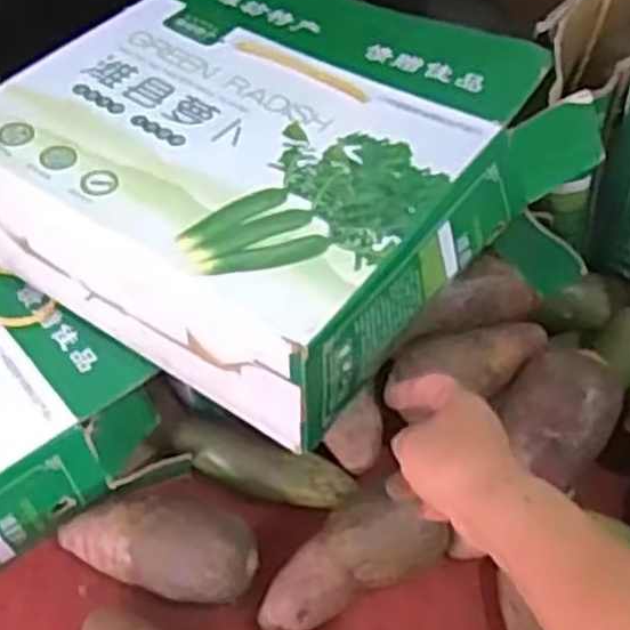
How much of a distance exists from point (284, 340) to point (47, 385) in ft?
0.813

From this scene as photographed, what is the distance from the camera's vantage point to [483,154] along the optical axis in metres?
0.687

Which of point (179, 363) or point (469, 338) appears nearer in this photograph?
point (179, 363)

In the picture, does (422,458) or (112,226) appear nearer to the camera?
(422,458)

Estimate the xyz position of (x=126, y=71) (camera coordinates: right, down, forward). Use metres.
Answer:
(-0.157, -0.201, 0.750)

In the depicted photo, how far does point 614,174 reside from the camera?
79.8 centimetres

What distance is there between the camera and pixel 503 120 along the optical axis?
707mm

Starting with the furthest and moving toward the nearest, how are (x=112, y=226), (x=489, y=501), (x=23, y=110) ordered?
1. (x=23, y=110)
2. (x=112, y=226)
3. (x=489, y=501)

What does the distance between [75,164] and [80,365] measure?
0.545ft

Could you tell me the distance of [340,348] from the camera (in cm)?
60.7

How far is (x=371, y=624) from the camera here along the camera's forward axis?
0.719 metres

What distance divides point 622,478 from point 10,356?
0.535m

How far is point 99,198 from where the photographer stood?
0.642 m

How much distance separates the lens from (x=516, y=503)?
0.436m

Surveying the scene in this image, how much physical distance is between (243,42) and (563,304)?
0.371m

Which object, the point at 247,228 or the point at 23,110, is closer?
the point at 247,228

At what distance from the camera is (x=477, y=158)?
0.681 meters

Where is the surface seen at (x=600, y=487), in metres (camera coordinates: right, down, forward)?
(0.251, 0.152, 0.804)

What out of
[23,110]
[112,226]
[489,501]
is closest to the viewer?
[489,501]

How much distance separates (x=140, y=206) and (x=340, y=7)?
305 millimetres

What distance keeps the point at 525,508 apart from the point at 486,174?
12.72 inches

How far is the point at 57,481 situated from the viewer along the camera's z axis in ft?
2.338

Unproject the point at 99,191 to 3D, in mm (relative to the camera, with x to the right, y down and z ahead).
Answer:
(-154, -89, 645)
